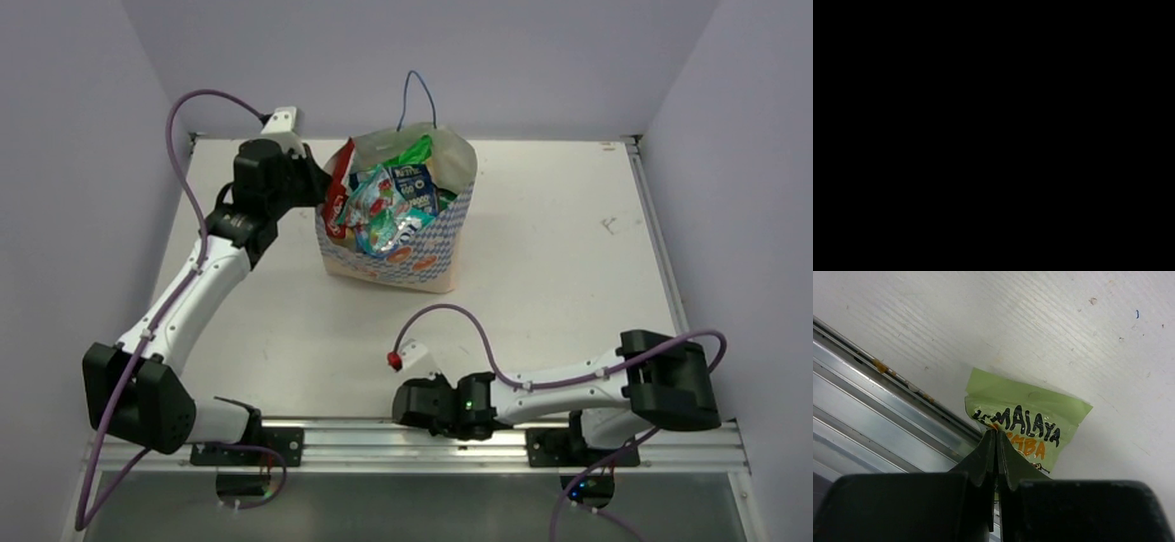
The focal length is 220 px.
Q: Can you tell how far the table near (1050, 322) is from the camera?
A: 5.5 inches.
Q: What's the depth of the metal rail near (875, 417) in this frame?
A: 6.1 inches.
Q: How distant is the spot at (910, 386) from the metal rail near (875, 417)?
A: 1.4 inches.
